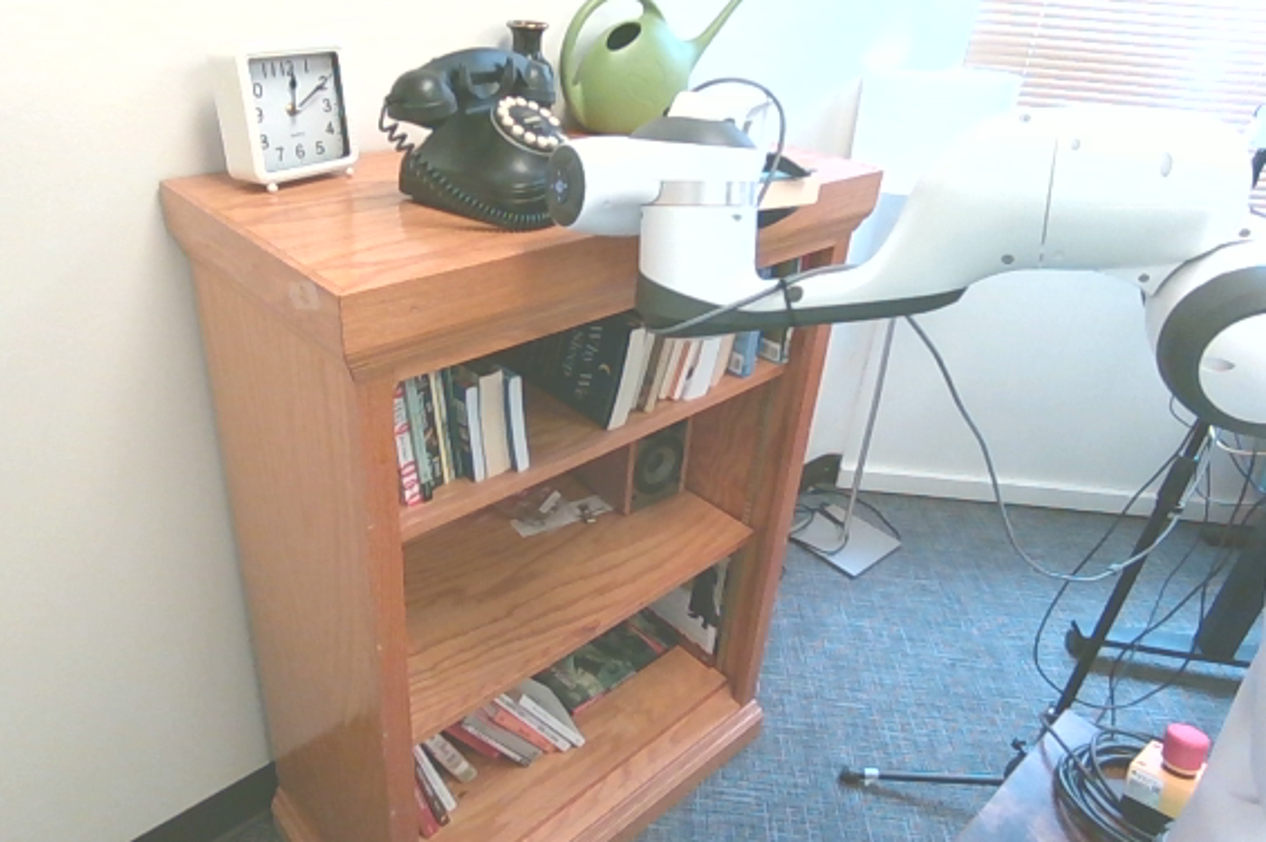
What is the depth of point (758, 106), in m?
0.855
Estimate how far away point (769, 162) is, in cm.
92.1
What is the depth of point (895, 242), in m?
0.646
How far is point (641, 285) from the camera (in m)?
0.752
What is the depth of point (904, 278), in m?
0.646
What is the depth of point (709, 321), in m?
0.724
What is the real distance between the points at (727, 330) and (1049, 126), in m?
0.262
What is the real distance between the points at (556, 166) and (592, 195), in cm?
4.9
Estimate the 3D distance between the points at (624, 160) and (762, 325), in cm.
17.4
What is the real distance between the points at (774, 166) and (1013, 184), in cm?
36.6
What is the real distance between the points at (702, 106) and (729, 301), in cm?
21.9
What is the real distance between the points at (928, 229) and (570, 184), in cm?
28.2
